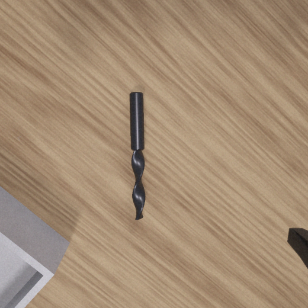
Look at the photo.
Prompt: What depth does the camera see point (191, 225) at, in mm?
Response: ~229 mm

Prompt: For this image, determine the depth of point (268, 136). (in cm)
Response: ~23.0 cm

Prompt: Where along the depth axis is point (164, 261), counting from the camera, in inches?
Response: ~9.0 in

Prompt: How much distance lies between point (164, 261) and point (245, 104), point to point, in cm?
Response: ~14.3 cm

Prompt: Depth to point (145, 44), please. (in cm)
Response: ~21.3 cm

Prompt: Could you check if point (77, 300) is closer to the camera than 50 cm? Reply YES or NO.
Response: YES

